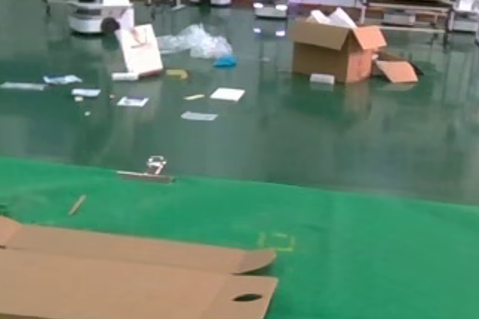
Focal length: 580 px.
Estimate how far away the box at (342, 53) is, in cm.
415.7
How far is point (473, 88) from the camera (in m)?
4.169
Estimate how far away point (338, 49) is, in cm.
400.7
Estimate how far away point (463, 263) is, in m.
0.605
